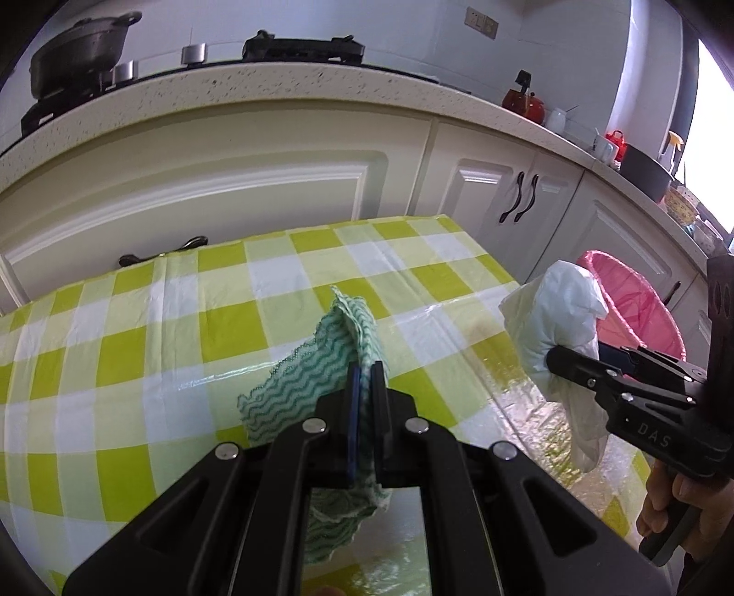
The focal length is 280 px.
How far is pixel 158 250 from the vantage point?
11.12 inches

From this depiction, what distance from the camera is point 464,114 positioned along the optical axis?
304 millimetres

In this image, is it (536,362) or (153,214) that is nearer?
(536,362)

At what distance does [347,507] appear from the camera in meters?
0.089

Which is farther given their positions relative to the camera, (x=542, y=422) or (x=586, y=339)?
(x=542, y=422)

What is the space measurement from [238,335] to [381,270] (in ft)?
0.540

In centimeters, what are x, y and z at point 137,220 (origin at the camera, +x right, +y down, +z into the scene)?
(-26.7, -9.6, 24.2)

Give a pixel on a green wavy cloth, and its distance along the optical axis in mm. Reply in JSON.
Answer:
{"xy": [317, 367], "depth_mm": 134}

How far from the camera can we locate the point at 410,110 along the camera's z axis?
11.76 inches

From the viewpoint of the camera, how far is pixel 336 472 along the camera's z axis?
61 mm

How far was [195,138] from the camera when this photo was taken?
0.707 ft

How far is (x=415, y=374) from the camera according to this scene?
0.222m

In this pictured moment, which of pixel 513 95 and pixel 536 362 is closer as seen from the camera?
pixel 536 362

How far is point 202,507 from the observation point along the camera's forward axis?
0.042m

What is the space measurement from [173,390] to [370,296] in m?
0.197

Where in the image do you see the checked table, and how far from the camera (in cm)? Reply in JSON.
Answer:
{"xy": [138, 330], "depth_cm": 19.8}

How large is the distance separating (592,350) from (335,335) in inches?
6.39

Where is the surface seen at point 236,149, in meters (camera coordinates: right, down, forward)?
(-0.140, -0.164, 0.251)

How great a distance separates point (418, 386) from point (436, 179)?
13.05 inches
